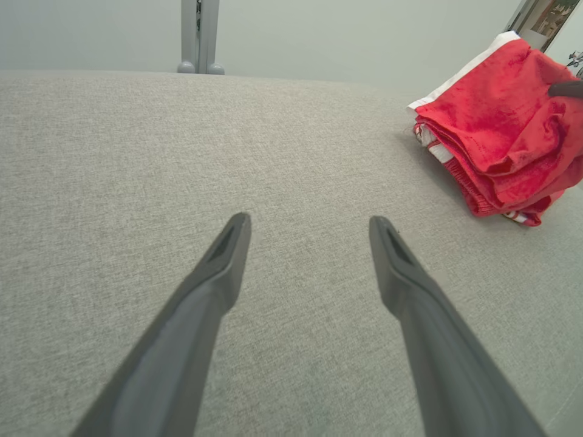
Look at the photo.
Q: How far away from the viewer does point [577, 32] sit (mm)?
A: About 2647 mm
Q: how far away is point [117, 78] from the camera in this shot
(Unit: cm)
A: About 31.3 cm
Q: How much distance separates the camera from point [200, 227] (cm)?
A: About 19.2 cm
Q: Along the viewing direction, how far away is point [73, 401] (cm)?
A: About 12.2 cm
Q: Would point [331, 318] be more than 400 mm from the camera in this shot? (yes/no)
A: No
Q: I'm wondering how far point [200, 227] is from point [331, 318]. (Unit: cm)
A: About 9.9 cm
